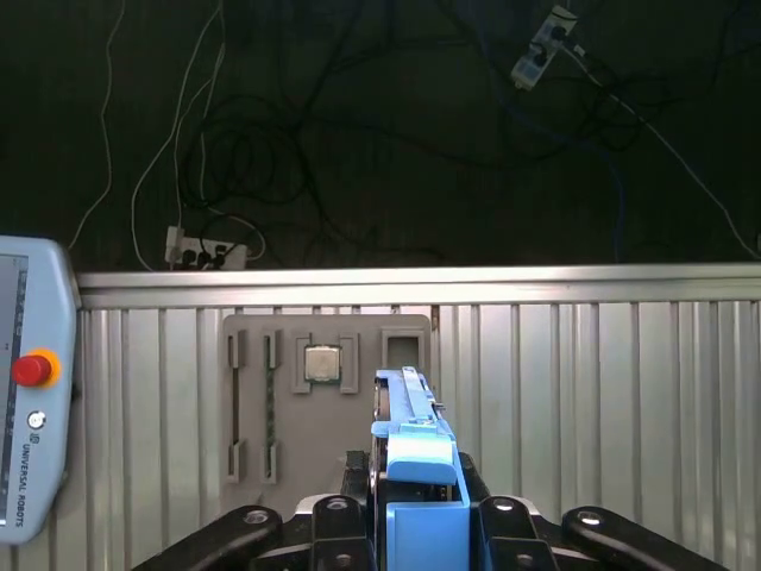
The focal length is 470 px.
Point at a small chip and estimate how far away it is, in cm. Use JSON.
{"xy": [322, 361], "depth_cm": 45.6}
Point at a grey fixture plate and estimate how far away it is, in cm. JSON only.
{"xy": [287, 465], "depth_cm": 46.7}
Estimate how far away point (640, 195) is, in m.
1.30
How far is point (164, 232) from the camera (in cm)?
133.0
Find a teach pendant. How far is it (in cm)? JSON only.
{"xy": [30, 406], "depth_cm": 44.7}
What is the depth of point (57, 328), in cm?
44.9
